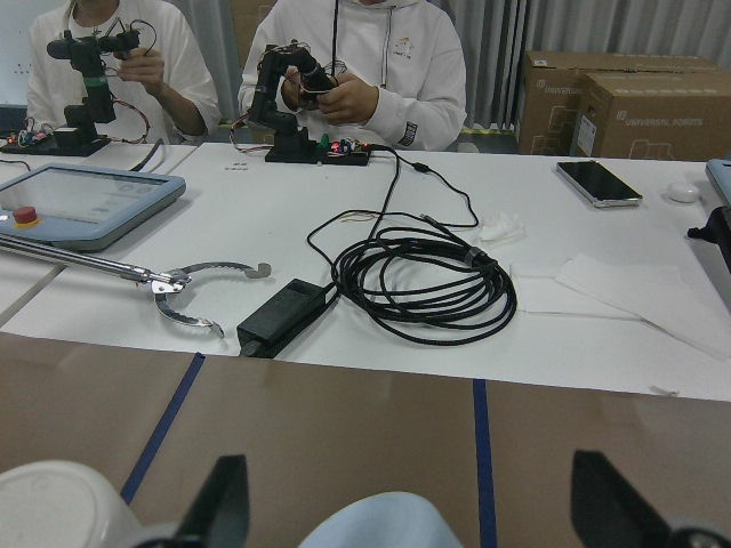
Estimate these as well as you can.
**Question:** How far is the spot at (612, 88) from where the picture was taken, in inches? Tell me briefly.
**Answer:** 90.5 in or so.

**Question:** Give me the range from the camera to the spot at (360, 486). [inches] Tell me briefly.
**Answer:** Around 14.0 in.

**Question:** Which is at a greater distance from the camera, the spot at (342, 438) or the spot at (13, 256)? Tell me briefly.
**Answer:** The spot at (13, 256) is the farther one.

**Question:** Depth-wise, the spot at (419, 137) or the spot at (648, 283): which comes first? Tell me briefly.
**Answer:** The nearer one is the spot at (648, 283).

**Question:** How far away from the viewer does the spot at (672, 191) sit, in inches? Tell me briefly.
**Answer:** About 34.0 in.

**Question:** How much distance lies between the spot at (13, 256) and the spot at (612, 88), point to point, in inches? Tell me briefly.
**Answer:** 92.0 in

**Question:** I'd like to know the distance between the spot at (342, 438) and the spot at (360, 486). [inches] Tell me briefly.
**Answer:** Roughly 1.6 in in a straight line.

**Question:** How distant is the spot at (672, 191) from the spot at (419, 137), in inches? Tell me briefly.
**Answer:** About 23.3 in.

